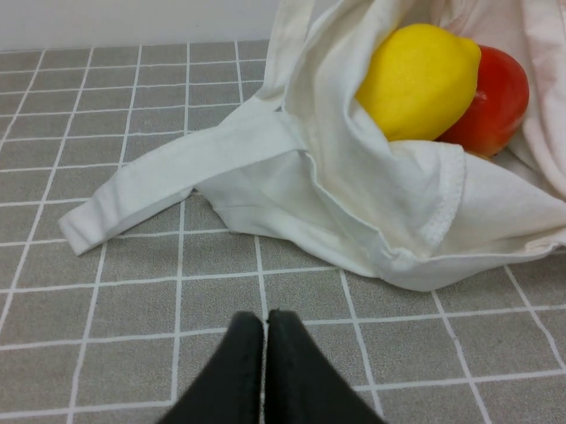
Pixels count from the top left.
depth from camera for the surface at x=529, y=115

Roughly 35.1 centimetres

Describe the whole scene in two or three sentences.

A white cloth bag lies open on a grey surface marked with a grid of pale lines. A yellow, lemon-like item and a shiny red, rounded item are visible inside it. A dark gripper pokes into view at the bottom of the photo.

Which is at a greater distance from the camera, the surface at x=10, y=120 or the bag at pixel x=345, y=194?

The surface at x=10, y=120

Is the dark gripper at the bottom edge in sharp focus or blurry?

Blurry

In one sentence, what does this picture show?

It shows an open white fabric bag holding a yellow item and a red item, resting on a grey surface with a grid of light lines, with a dark gripper in the foreground.

